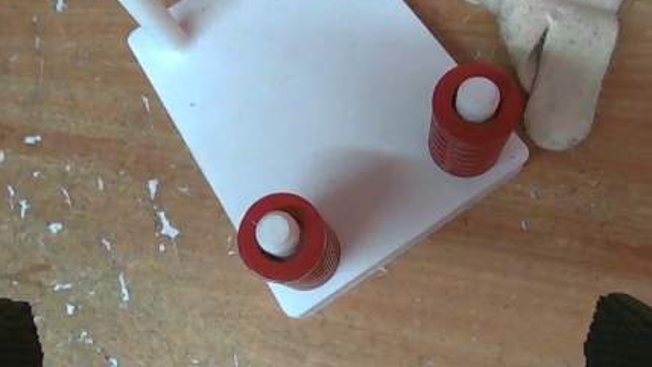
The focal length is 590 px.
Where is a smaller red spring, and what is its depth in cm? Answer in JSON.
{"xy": [313, 264], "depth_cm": 19.2}
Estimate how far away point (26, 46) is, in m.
0.321
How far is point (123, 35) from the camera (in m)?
0.312
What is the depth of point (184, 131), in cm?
27.1
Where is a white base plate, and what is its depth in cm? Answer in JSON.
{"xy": [300, 89], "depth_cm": 26.8}
